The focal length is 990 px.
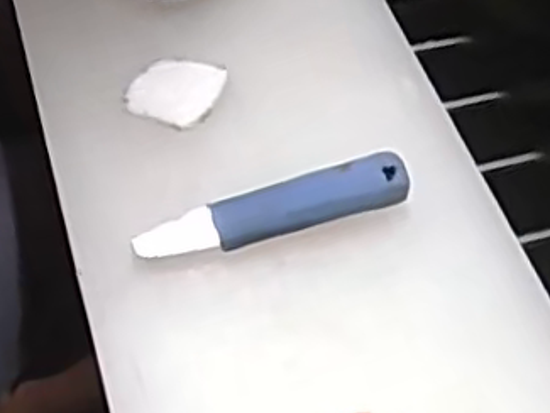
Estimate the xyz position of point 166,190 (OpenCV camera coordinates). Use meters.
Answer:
(-0.060, -0.009, 0.565)

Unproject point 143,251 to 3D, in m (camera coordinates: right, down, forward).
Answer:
(-0.070, 0.024, 0.546)

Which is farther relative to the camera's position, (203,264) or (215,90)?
(215,90)

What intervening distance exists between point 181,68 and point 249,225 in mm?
136

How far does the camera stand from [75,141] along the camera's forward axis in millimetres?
580

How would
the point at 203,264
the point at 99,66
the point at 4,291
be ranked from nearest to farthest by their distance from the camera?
1. the point at 203,264
2. the point at 99,66
3. the point at 4,291

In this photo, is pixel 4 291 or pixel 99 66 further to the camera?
pixel 4 291

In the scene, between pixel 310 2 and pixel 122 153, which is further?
pixel 310 2

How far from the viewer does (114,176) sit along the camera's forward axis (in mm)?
568

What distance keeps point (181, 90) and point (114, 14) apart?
0.07 meters

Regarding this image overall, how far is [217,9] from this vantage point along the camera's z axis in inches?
26.28

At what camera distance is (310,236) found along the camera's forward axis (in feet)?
1.83

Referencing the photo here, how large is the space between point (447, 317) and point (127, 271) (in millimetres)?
183

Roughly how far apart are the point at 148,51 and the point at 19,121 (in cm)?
26.3

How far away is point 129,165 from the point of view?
1.895ft

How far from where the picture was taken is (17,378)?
0.77m

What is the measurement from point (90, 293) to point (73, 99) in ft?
0.40

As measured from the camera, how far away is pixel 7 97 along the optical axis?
0.84m

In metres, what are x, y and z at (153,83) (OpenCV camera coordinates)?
(-0.074, -0.076, 0.622)

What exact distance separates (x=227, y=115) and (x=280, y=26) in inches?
3.24

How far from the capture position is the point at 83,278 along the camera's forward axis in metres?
0.54

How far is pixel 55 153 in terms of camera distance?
1.882 feet

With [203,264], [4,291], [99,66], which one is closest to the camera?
[203,264]
